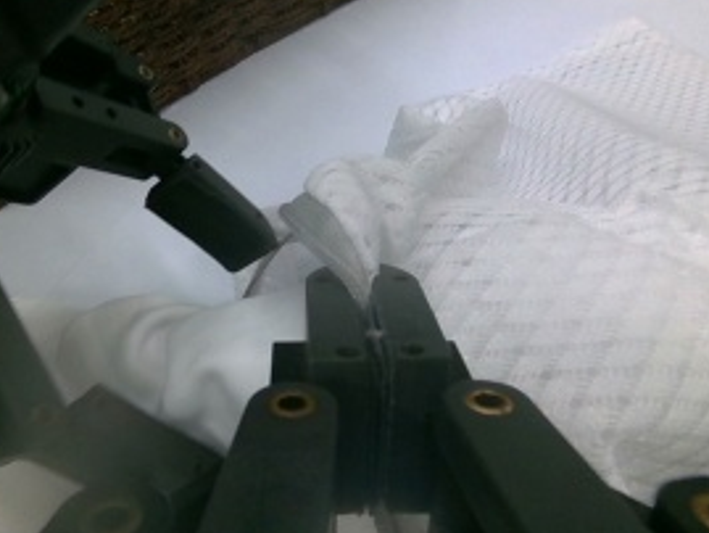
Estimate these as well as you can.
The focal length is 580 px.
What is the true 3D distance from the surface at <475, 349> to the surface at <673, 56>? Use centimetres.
21.6 cm

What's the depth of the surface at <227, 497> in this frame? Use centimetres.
5.5 cm

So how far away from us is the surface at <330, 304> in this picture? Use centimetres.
10.3 cm

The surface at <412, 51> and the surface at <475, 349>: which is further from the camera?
the surface at <412, 51>

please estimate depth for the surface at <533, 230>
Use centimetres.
18.2 cm

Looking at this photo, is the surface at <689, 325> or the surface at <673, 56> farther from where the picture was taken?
the surface at <673, 56>

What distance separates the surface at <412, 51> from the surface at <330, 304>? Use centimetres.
27.5 cm

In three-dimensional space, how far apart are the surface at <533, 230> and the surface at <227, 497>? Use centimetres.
14.8 cm

